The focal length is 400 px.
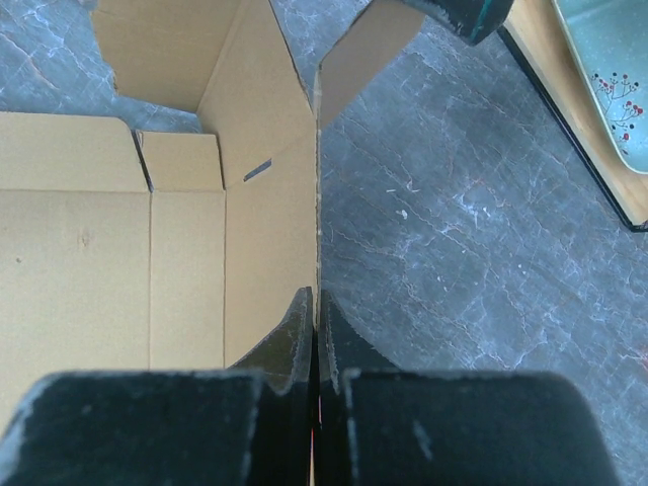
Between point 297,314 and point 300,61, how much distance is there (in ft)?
0.911

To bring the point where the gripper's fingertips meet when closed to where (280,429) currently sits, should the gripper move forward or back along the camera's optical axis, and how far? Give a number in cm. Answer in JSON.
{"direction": "back", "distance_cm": 10.1}

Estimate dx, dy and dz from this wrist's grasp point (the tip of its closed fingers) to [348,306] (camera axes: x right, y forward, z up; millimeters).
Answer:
(24, 187, -32)

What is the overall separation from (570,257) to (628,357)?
4.36 inches

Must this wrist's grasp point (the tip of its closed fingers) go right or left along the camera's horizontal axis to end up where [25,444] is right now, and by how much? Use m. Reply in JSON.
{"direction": "left", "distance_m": 0.021}

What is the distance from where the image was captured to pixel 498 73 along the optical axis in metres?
0.353

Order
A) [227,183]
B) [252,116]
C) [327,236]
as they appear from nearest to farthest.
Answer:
[252,116] < [227,183] < [327,236]

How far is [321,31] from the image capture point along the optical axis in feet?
1.098

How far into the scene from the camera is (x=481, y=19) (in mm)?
119

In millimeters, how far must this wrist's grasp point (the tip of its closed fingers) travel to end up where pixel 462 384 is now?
117

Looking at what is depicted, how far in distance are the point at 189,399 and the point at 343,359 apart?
2.15 inches

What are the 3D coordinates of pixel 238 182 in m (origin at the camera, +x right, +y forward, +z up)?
(-0.058, 0.275, 0.043)

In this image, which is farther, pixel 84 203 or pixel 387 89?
pixel 387 89

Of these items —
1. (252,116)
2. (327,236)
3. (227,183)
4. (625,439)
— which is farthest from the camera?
(625,439)

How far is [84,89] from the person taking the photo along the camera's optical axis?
0.312 metres

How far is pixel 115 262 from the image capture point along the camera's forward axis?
310mm

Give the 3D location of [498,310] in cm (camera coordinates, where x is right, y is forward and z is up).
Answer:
(15.7, 35.1, -5.9)

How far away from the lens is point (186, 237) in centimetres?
31.9

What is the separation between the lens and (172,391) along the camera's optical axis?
0.033 metres

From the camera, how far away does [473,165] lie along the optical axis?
13.76 inches

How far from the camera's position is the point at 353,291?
1.102 feet

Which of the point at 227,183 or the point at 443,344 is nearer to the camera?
the point at 227,183

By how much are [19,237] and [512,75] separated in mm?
434

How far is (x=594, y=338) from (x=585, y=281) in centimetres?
5.3

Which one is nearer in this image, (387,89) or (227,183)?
(227,183)

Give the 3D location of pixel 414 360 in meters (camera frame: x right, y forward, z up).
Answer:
(0.080, 0.342, -0.101)

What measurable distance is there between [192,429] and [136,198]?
0.320m
